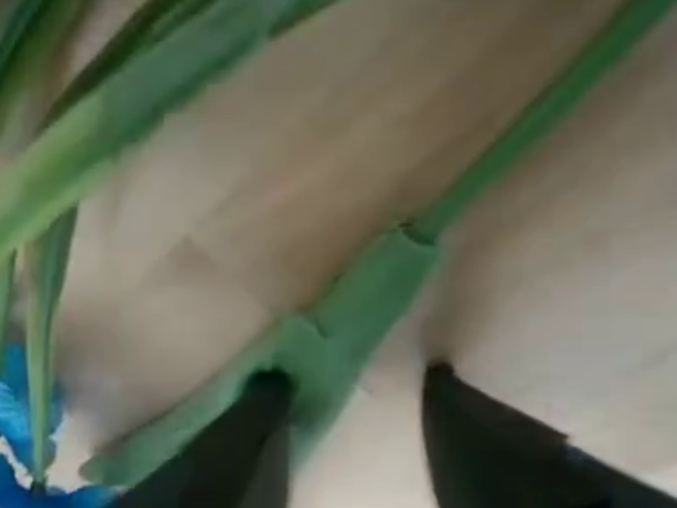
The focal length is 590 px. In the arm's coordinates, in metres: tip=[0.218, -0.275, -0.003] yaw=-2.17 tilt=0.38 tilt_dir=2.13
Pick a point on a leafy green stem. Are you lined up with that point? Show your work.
Leafy green stem: pixel (337, 321)
Going straight down, the gripper lands at: (352, 399)
Error right in the picture ~ -0.004 m
Error up in the picture ~ 0.020 m
Picture right, in the arm's axes = (cos(yaw), sin(yaw)) = (cos(-2.17), sin(-2.17)) = (-0.564, -0.826)
Picture up, in the arm's axes = (-sin(yaw), cos(yaw)) = (0.826, -0.564)
Move = error right * picture right + error up * picture up = -0.004 * (-0.564, -0.826) + 0.020 * (0.826, -0.564) = (0.019, -0.008) m
Goal = tip + move = (0.218, -0.275) + (0.019, -0.008) = (0.237, -0.283) m
Length of the move = sqrt(0.019**2 + (-0.008)**2) = 0.021 m
Lined up (within 0.02 m)? 0.021 >= 0.02, so no
